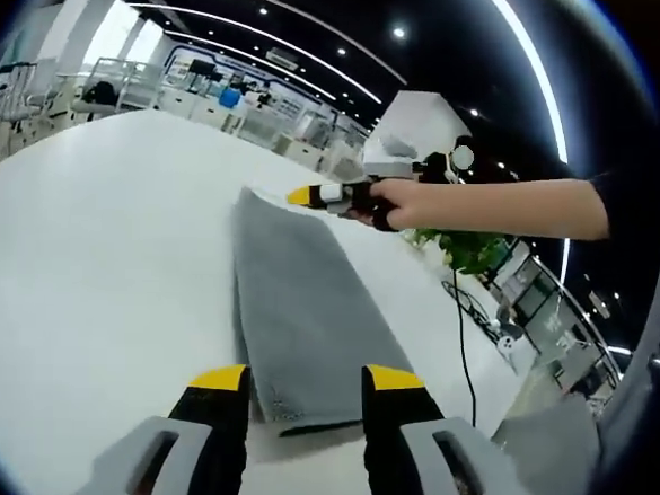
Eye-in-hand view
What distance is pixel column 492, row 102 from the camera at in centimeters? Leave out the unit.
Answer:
239
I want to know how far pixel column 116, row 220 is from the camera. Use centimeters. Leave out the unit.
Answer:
18
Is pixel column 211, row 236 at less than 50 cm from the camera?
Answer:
Yep
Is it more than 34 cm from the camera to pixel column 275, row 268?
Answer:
Nope
